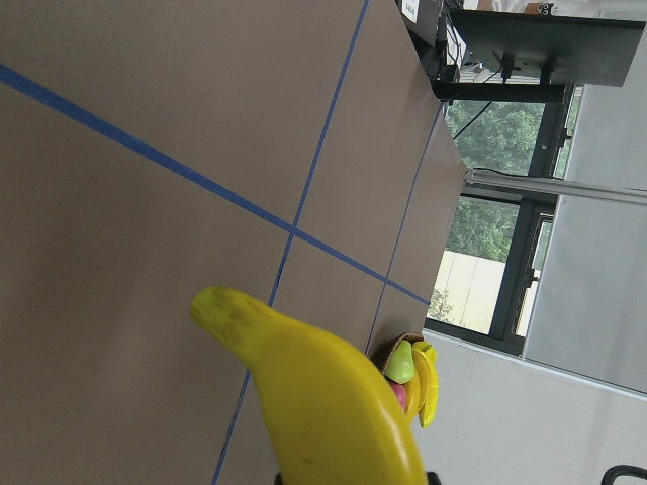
How far apart, point to point, are point (23, 465) and point (416, 382)? (in inches) Return JSON.
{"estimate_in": 31.1}
Which of point (416, 382) or point (90, 400) is the shorter distance from the camera? Return JSON.
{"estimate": "point (90, 400)"}
Tell me the distance from the viewpoint to point (321, 462). (in inches) Return JSON.
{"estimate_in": 5.0}
How much distance separates the camera from point (133, 258)? (in inches) Return JSON.
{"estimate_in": 15.8}
What's the depth to point (445, 208)? (in inches) Return JSON.
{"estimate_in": 48.7}
